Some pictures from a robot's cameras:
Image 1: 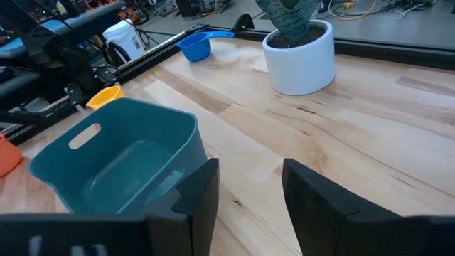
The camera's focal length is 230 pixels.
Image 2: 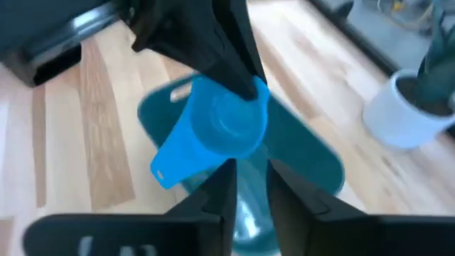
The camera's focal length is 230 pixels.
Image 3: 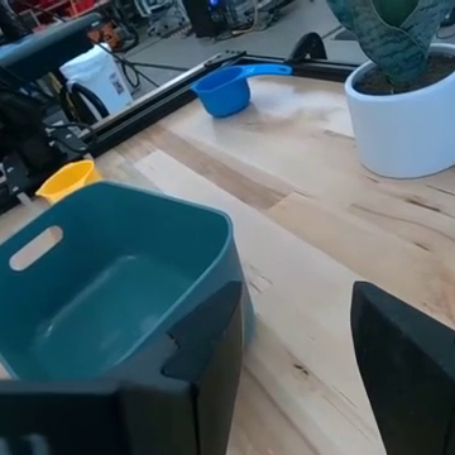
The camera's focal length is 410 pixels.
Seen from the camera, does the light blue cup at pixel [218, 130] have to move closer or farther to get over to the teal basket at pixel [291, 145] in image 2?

Farther

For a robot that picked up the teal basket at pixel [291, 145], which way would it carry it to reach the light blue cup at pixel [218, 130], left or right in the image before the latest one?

Left

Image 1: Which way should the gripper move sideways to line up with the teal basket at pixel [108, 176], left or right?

Left

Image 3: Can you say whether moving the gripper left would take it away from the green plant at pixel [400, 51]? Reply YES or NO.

YES

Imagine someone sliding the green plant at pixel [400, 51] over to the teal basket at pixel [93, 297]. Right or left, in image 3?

Left

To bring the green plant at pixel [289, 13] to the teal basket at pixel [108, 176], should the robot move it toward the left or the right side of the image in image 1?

Left

